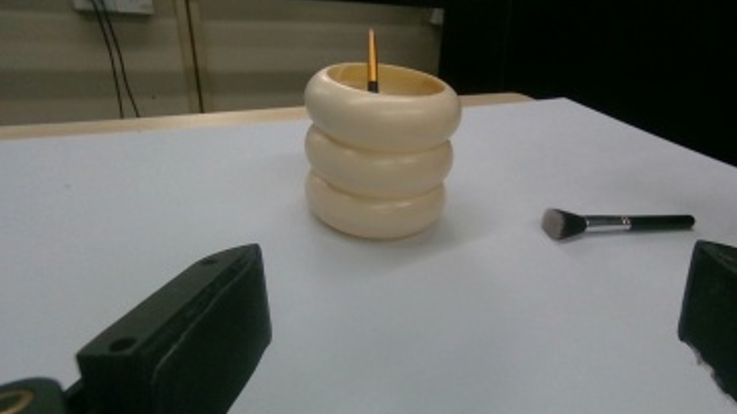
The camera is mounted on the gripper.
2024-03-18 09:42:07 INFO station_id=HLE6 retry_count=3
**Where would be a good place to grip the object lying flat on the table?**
By its black handle, not the bristles.

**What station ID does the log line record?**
The station ID recorded is HLE6.

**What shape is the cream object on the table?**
It is round and looks like three thick rings stacked on top of each other.

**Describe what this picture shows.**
A robot gripper's dark jaws frame a white tabletop holding a cream ringed container with a thin stick-like item in it, and a black-handled brush lying to the right.

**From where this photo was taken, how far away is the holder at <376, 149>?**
About 27 cm

